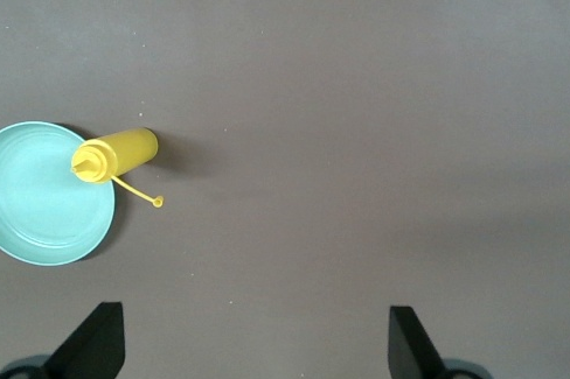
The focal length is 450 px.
In a straight line, how far is the yellow squeeze bottle seen at [102, 160] from the fingertips? Use cm. A rough figure will do. Digits only.
Answer:
36
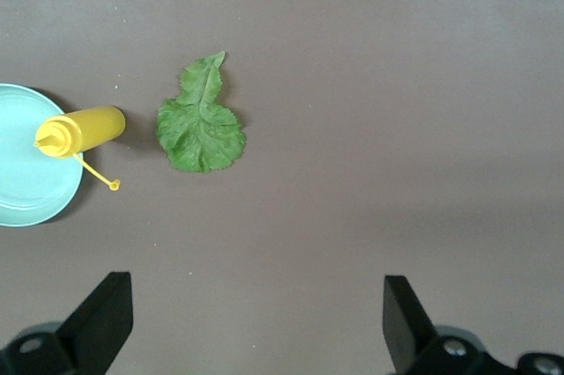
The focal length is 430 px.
In a straight line, how far is the leaf seen at [200, 133] from the fingertips? Use cm. A rough figure will do. Digits only.
Answer:
45
